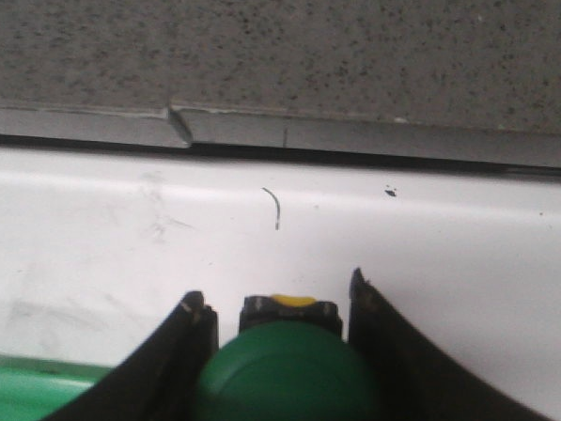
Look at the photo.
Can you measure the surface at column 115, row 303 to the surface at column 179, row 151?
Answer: 9.8cm
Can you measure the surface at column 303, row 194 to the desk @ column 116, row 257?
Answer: 11.9cm
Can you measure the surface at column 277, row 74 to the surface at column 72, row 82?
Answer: 8.9cm
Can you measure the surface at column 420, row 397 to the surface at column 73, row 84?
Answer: 18.8cm
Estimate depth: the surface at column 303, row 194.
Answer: 28.1cm
